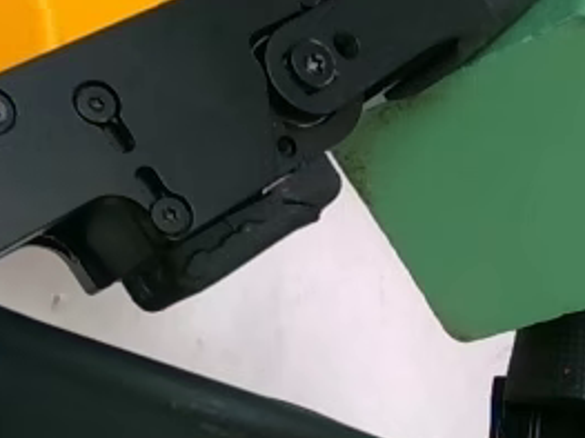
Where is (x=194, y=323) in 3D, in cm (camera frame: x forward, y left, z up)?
(36.6, 3.9, -4.3)

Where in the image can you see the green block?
(537,158)

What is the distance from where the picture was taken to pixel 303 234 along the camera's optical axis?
432 millimetres

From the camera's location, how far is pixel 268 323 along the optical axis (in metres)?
0.406

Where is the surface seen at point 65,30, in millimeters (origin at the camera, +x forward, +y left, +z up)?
(200, 48, 41)

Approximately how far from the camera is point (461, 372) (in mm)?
563

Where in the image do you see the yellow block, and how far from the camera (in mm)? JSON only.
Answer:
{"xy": [32, 10], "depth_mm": 197}

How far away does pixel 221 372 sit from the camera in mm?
379

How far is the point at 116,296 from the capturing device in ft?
1.081

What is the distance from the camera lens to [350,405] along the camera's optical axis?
45.5 centimetres

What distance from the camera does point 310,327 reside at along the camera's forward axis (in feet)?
1.418

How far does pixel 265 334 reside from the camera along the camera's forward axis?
40.4 centimetres
